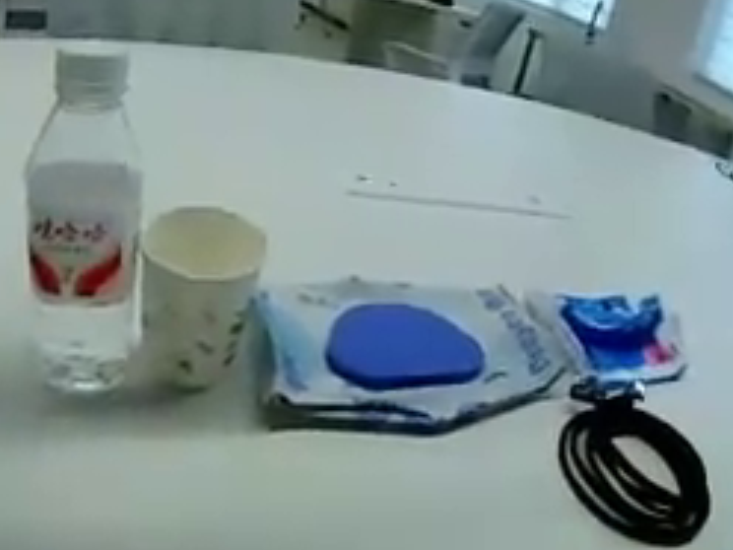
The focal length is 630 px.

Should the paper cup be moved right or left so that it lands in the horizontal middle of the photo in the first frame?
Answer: right
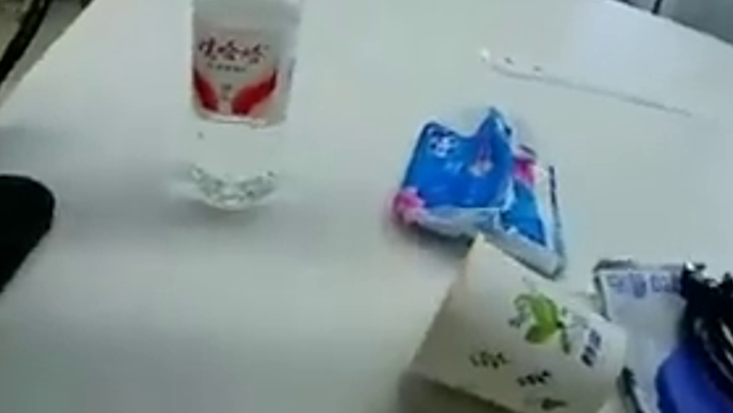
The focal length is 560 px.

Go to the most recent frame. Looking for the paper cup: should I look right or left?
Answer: right
